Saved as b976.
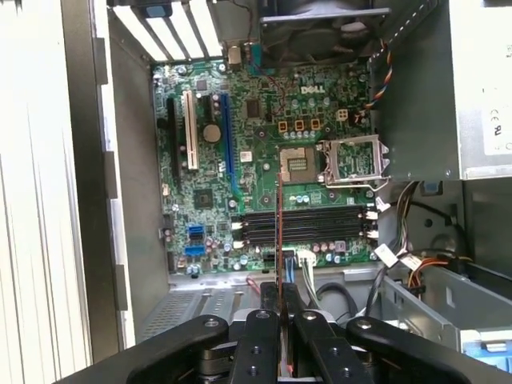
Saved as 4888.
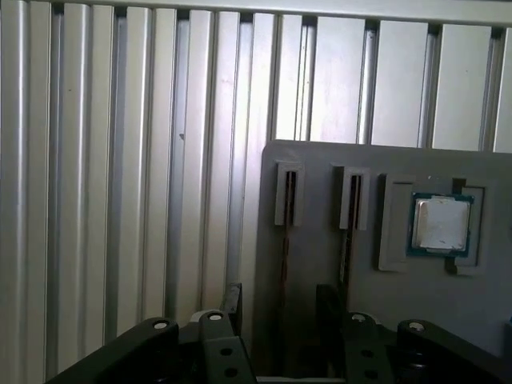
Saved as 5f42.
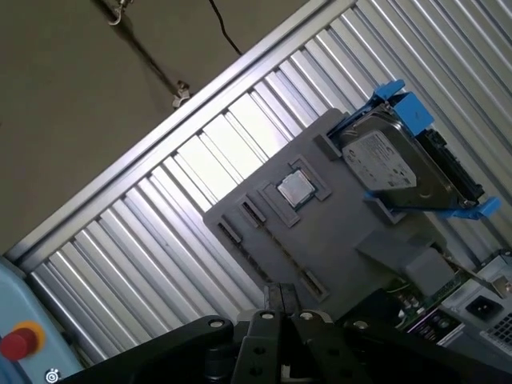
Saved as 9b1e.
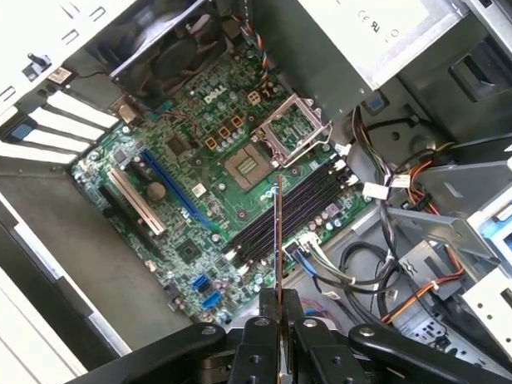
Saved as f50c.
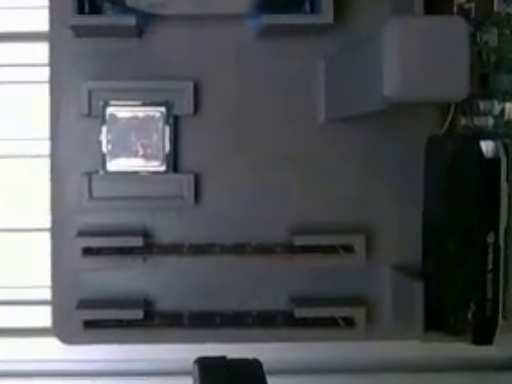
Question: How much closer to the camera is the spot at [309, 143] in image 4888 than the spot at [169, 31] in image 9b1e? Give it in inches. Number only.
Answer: 1.2

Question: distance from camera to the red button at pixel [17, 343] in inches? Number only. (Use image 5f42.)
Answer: 12.5

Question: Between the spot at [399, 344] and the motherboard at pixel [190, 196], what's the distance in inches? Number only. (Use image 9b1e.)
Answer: 11.4

